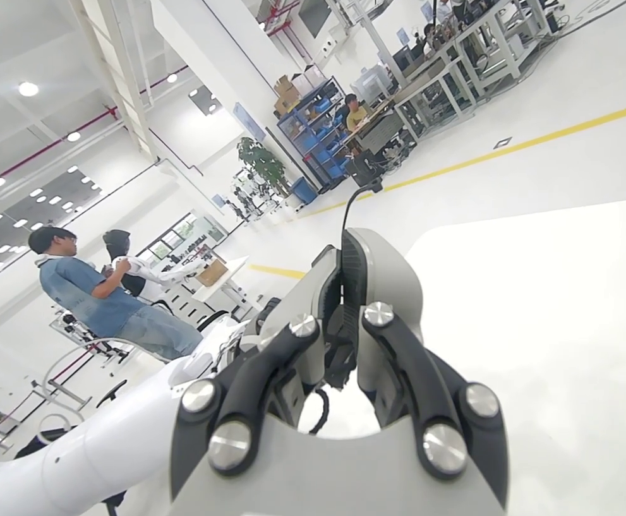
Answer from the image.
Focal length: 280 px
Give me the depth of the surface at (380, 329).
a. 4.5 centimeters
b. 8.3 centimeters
b

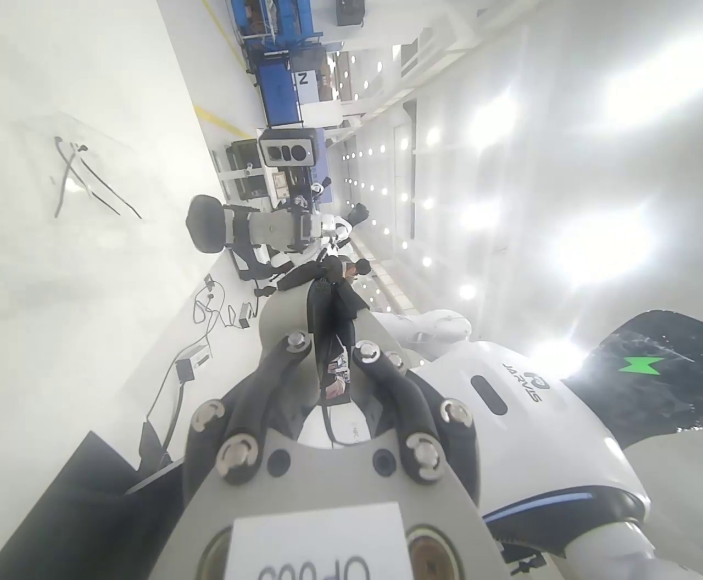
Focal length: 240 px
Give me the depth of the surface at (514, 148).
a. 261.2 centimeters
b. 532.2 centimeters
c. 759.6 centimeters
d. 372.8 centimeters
d

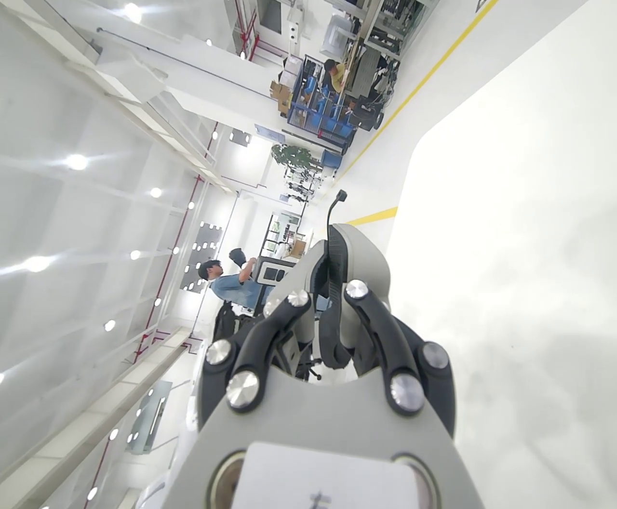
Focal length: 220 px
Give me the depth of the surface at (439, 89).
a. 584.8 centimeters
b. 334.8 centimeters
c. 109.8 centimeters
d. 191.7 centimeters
d

